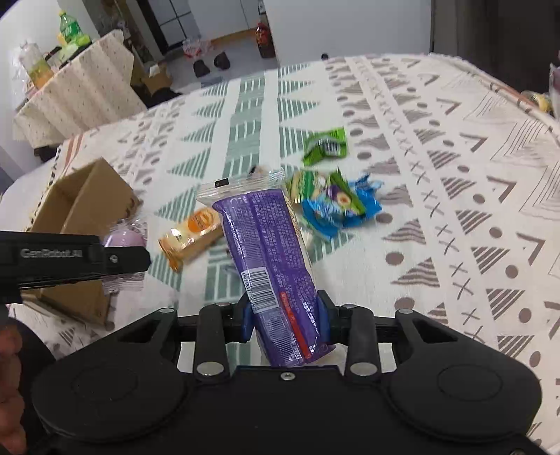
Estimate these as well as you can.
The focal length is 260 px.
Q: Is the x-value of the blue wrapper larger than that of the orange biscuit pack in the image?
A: yes
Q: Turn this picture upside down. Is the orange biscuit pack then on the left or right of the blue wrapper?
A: right
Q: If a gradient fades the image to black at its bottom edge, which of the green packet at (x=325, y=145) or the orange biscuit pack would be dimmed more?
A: the orange biscuit pack
